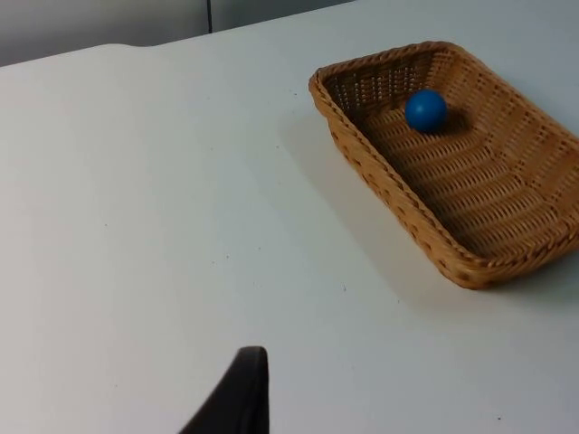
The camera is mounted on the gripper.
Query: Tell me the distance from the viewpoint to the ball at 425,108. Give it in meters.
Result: 0.614 meters.
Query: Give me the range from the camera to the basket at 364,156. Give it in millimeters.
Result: 536 millimeters.
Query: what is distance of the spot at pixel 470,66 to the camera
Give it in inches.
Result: 24.7 inches.
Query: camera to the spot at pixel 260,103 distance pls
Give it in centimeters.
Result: 67.1 centimeters.
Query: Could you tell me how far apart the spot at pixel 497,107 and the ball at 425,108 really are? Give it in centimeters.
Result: 7.5 centimeters.
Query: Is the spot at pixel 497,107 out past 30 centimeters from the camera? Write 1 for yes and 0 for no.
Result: 1
